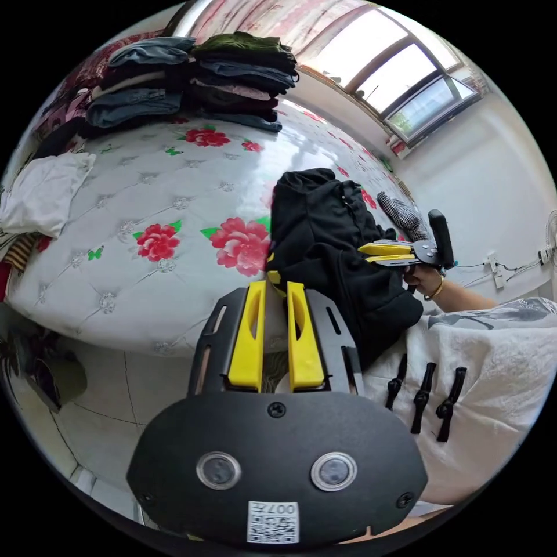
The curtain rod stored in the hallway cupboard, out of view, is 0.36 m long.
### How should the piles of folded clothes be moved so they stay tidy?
Support them from underneath and keep them level.

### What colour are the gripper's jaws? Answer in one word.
Yellow

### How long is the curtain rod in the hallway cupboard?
0.36 m

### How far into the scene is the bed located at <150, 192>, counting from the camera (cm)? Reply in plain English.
The distance from the camera to the bed located at <150, 192> comes out to 25.2 cm.

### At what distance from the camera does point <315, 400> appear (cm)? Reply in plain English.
Point <315, 400> is at a depth of 4.9 cm.

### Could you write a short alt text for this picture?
A fisheye view of two hand-held grippers working with dark clothing on a flower-patterned surface beside stacks of folded clothes.

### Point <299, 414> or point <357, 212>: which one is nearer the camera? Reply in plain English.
Looking at point <299, 414> and point <357, 212>, the camera sits closer to point <299, 414>.

